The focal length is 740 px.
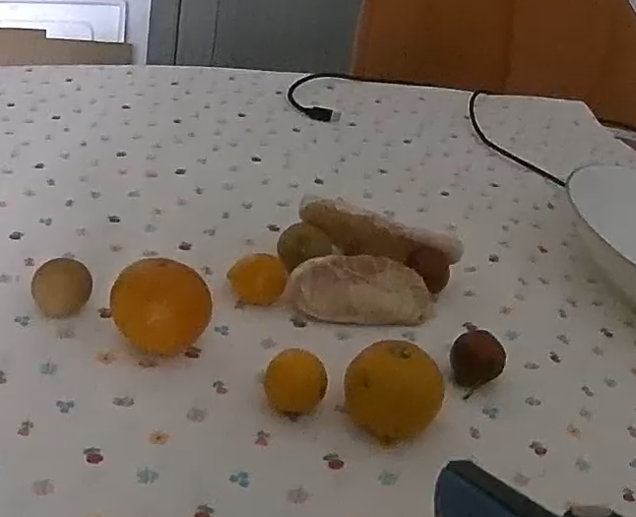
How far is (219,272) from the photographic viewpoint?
37.1 centimetres

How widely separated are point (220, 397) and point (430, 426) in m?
0.089

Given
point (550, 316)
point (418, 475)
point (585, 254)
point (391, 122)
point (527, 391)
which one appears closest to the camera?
point (418, 475)

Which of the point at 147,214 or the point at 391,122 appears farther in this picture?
the point at 391,122

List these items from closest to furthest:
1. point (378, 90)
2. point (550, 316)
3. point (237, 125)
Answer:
point (550, 316) → point (237, 125) → point (378, 90)

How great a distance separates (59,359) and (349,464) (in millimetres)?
127

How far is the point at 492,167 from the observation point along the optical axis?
0.567 meters

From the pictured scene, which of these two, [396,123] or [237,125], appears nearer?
[237,125]

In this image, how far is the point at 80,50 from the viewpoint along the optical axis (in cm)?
167.5

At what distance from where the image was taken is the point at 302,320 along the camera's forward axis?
34.8 centimetres

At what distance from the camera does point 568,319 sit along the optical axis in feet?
1.282

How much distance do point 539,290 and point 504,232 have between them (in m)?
0.064

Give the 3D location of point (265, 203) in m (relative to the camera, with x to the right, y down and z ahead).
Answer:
(-0.032, -0.033, 0.443)

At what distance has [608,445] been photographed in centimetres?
31.0

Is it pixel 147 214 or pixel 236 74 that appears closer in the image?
pixel 147 214

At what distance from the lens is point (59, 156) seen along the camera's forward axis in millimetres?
455

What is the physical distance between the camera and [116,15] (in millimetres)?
1706

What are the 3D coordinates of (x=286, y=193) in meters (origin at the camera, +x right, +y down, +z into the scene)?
(-0.019, -0.040, 0.458)

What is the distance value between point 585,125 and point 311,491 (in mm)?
595

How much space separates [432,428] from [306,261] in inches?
4.15

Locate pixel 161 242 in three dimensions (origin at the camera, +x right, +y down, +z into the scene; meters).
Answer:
(-0.082, -0.009, 0.384)

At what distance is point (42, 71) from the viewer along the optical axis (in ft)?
1.961

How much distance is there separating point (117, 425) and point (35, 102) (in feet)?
1.146
